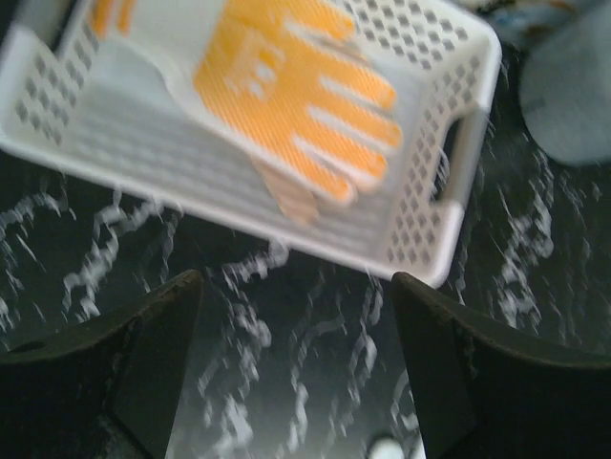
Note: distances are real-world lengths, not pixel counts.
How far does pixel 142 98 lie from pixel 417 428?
37.4 centimetres

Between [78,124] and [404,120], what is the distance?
27.4cm

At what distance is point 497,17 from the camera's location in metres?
0.408

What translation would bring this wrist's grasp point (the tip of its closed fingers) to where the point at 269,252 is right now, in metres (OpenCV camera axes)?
(-0.023, -0.002, 0.168)

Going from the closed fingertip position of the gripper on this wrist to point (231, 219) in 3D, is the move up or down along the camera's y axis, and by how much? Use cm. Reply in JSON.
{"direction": "up", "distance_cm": 2.7}

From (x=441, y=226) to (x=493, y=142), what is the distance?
0.174m

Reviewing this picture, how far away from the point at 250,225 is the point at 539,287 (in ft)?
1.089

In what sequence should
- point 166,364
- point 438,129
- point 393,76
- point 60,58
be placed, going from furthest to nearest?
point 393,76 > point 438,129 > point 60,58 > point 166,364

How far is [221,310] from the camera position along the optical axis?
30.5 centimetres

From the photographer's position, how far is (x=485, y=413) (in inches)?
2.91

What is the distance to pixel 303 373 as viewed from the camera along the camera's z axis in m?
0.320

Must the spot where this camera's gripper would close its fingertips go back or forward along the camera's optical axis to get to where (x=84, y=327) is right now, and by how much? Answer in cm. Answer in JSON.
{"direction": "back", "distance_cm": 6.0}

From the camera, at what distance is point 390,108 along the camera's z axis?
13.52 inches

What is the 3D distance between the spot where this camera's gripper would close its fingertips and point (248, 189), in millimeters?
175

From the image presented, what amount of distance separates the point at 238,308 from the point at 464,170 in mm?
205

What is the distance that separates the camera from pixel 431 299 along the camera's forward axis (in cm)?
10.9

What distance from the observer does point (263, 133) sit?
28.9 centimetres

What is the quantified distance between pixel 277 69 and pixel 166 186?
126 millimetres

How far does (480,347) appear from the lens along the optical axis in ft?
0.251

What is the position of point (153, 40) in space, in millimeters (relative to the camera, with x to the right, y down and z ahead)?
(-104, -138, 267)

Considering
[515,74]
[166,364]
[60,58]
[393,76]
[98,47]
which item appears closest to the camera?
[166,364]

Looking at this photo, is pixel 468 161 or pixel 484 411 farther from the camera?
pixel 468 161

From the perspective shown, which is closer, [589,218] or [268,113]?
[268,113]

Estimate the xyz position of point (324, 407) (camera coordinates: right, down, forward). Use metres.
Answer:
(0.023, 0.152, 0.324)

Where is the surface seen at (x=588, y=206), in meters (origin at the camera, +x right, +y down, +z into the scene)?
(0.326, -0.030, 0.415)

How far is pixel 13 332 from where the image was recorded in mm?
266
